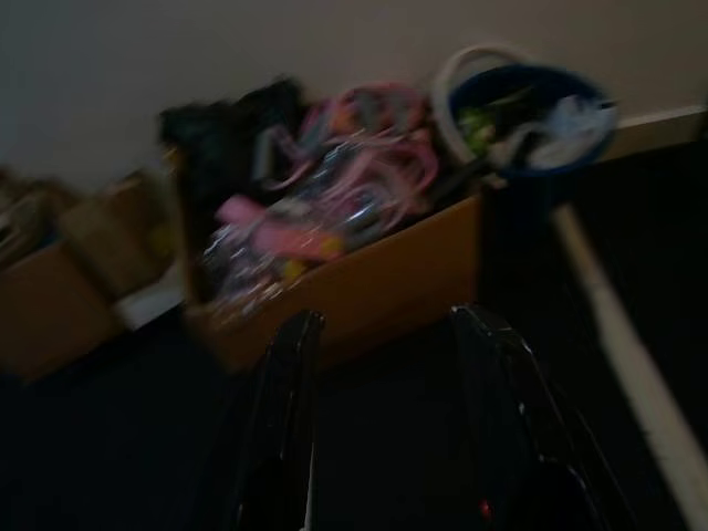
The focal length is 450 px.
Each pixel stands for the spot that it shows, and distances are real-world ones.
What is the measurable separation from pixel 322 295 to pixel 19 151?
0.76m

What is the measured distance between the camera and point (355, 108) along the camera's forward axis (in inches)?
31.27

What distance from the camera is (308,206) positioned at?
0.75 meters

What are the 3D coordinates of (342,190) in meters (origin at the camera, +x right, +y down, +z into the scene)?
(-0.025, -0.122, 0.741)

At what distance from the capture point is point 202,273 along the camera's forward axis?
0.75 meters

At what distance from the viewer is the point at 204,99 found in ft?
2.94

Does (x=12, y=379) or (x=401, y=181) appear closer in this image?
(x=401, y=181)

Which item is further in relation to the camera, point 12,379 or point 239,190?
point 12,379

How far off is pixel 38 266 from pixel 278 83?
23.18 inches

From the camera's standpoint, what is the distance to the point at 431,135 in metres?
0.82

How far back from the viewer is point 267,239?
2.145ft

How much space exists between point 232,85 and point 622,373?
907 mm

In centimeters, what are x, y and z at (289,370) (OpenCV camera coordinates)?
(-1.2, 1.9, 8.1)

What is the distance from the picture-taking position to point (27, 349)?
937 millimetres

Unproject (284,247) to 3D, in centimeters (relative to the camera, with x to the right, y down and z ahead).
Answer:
(-10.5, -2.6, 65.2)

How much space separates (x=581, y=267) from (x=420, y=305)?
362mm

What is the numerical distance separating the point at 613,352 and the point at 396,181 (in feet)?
1.69

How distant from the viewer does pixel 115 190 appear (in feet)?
2.99

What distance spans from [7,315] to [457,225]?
893mm

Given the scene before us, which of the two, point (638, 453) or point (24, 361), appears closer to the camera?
point (638, 453)

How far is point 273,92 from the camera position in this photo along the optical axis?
858 mm
